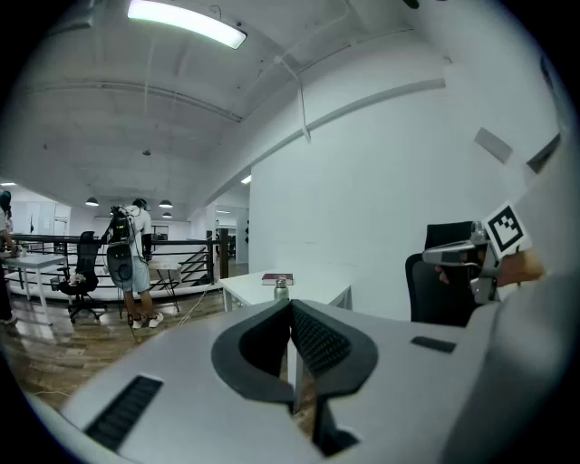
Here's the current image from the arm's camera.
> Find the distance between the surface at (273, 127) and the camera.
1516 mm
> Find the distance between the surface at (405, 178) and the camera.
664 mm
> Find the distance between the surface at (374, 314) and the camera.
754 mm
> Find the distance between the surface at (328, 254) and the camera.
1032 mm
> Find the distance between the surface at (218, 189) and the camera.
2818 mm
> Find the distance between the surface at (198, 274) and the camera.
3108 mm
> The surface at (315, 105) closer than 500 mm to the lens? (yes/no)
no
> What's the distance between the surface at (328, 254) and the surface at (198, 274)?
3519 mm
